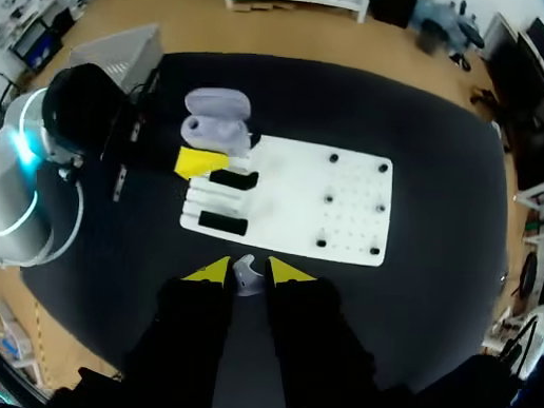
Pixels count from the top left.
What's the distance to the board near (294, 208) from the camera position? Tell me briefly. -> Somewhere near 0.303 m.
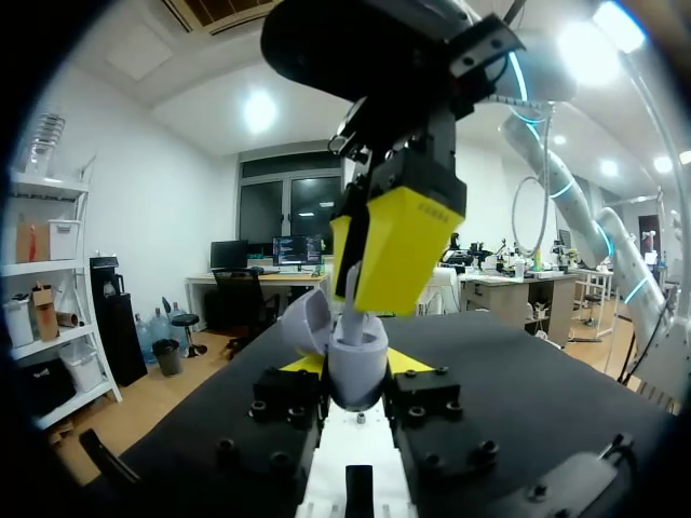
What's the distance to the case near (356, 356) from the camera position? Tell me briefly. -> Somewhere near 0.080 m.
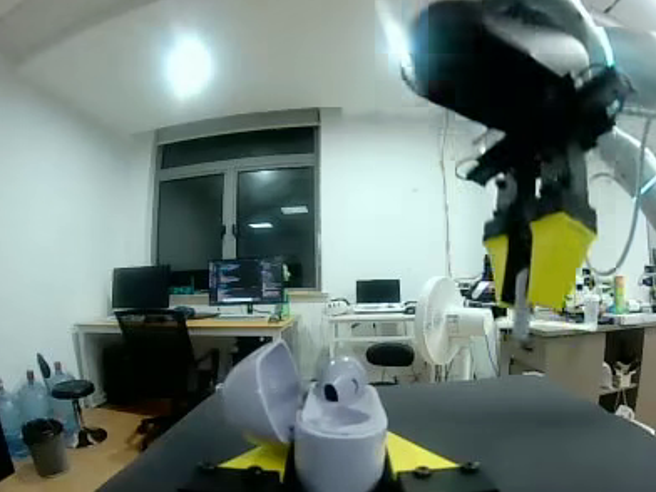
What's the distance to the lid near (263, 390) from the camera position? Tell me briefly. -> Somewhere near 0.091 m.
